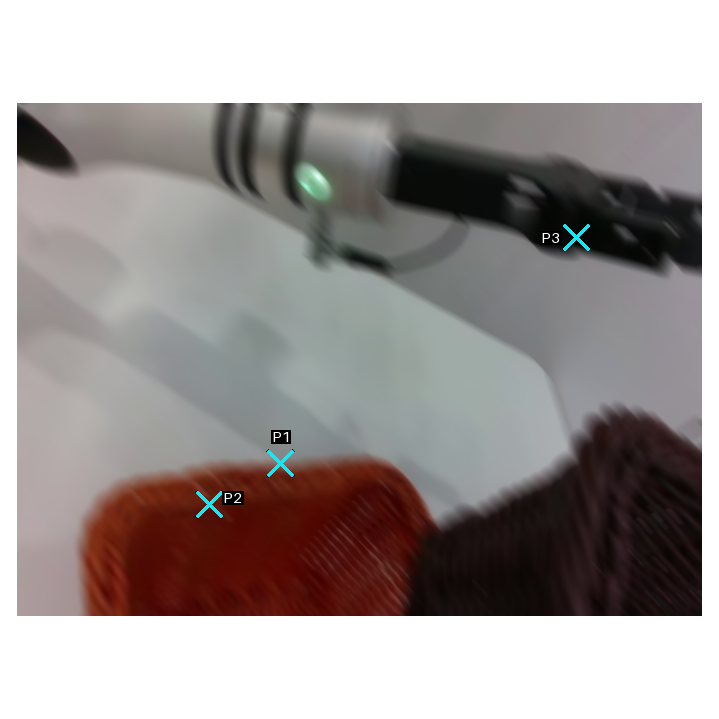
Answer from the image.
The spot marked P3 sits 32 centimeters from the camera.
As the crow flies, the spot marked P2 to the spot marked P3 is 22 centimeters.
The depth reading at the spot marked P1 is 47 centimeters.
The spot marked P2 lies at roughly 30 centimeters from the camera.
